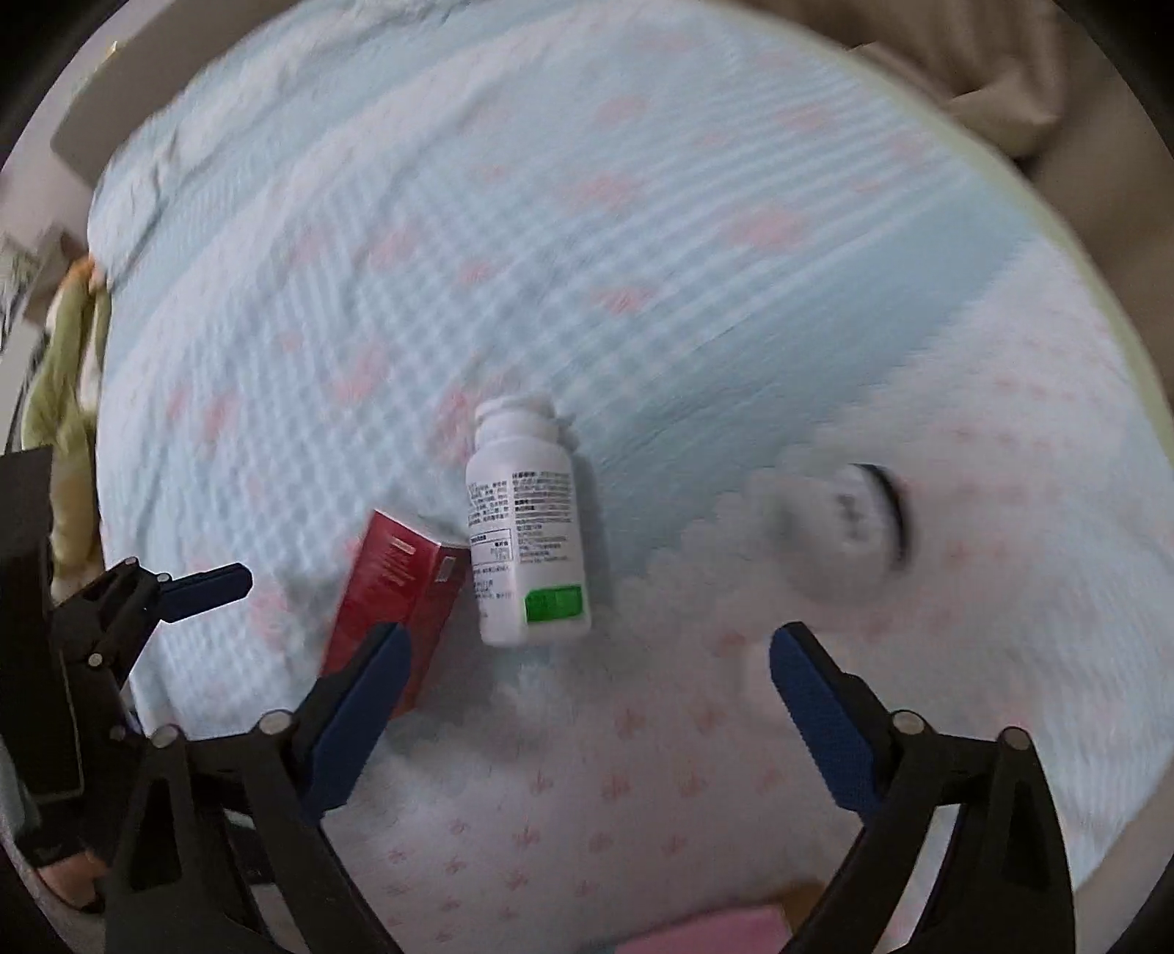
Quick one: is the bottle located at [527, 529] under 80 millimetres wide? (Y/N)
Y
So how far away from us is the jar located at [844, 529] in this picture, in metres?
Maybe 0.156 metres.
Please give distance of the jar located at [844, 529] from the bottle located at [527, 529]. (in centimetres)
I get 12.9 centimetres.
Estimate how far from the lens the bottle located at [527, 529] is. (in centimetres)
Roughly 18.3 centimetres.
